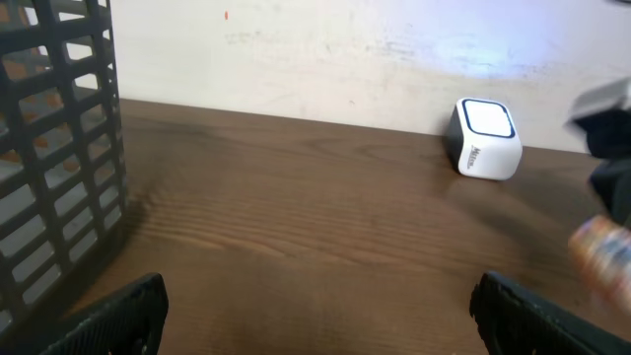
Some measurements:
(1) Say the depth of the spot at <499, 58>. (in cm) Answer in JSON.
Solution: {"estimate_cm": 52.9}
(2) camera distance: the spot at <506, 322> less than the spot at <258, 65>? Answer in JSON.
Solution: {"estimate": true}
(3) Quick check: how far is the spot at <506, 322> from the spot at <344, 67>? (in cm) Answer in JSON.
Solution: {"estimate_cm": 52.6}
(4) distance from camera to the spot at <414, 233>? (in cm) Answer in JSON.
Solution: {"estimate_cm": 36.7}
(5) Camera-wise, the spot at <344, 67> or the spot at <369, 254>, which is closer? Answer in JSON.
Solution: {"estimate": "spot at <369, 254>"}
